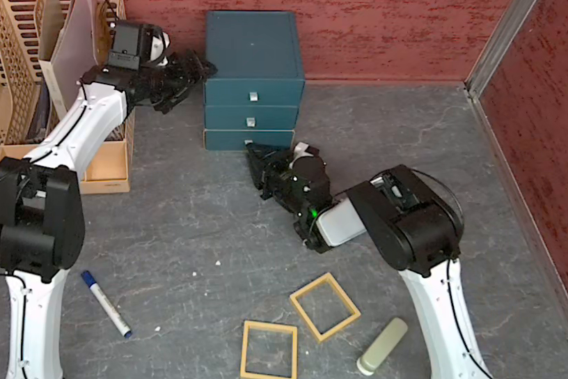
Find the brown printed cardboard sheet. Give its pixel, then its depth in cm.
(50, 6), 98.7 cm
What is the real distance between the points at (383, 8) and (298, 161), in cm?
45.0
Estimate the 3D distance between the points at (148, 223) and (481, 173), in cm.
71.3
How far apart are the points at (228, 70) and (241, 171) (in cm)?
23.6
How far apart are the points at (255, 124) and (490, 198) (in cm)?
51.7
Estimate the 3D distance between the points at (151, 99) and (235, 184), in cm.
29.7
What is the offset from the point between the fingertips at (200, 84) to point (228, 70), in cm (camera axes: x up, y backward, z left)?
2.6, 1.7, -5.3
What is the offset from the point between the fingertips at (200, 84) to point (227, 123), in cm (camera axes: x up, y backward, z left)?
-7.4, -5.3, -5.4
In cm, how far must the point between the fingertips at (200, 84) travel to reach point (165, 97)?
11.5
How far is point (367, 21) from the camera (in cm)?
113.5
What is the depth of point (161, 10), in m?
1.113
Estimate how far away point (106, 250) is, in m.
0.957
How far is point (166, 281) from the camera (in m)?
0.918
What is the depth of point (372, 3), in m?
1.098
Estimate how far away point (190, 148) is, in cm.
110.9
